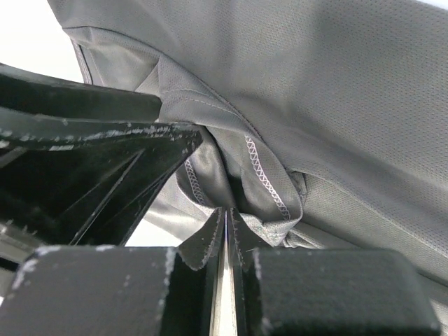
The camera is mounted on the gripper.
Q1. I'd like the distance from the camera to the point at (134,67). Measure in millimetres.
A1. 194 mm

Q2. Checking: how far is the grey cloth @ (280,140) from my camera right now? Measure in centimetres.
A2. 15.3 cm

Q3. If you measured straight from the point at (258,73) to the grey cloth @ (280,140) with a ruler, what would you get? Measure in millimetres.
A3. 38 mm

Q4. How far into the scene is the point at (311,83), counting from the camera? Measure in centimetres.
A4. 13.4 cm

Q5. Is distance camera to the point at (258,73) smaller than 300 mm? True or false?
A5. true

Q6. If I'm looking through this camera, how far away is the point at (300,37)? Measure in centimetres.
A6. 12.4 cm

